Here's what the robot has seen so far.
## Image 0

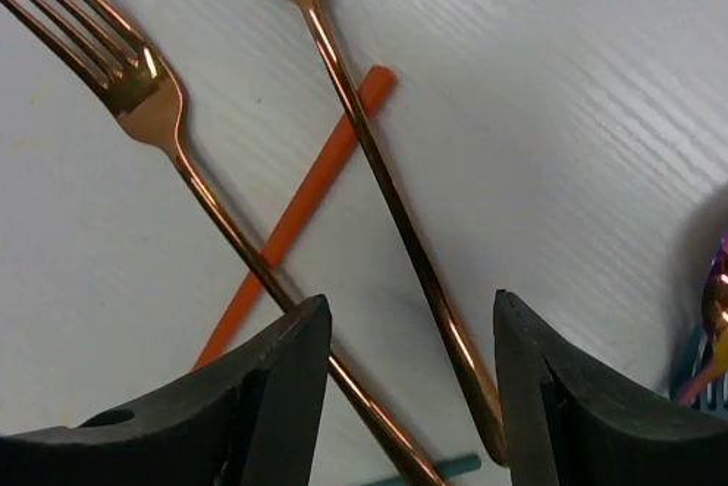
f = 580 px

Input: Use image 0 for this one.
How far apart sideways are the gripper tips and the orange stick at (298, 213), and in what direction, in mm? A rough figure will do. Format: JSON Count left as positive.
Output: {"left_mm": 34}
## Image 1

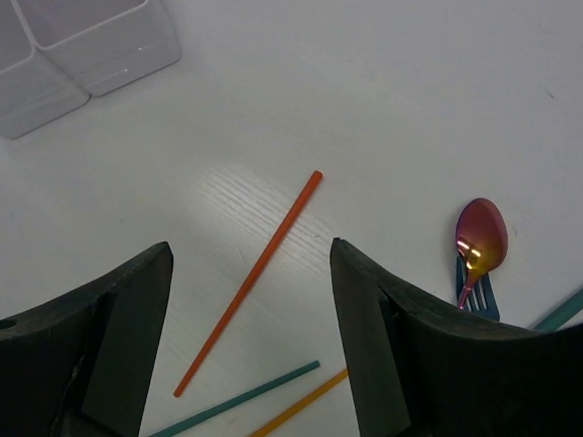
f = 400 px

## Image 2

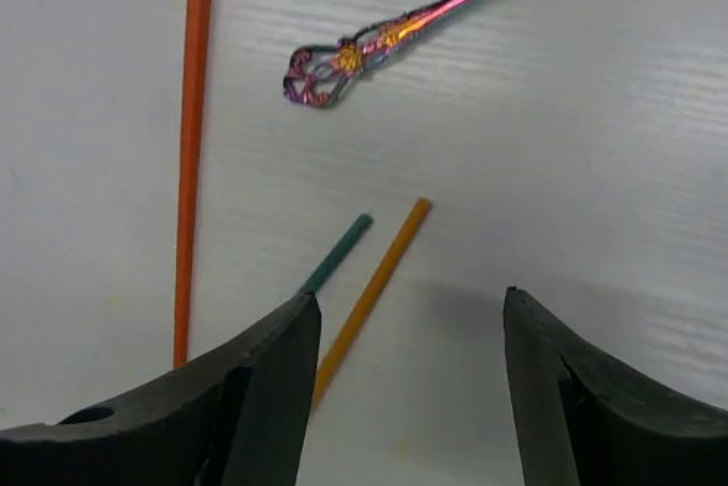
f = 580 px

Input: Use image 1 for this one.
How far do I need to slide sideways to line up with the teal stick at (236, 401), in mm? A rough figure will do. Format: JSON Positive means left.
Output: {"left_mm": 13}
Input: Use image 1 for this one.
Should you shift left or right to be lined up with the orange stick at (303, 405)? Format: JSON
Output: {"result": "right"}
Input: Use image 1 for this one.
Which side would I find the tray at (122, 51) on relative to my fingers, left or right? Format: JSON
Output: {"result": "left"}
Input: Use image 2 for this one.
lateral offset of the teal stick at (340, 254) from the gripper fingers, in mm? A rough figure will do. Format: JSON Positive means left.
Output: {"left_mm": 26}
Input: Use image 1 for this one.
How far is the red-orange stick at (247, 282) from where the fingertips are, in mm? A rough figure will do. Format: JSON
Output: {"result_mm": 140}
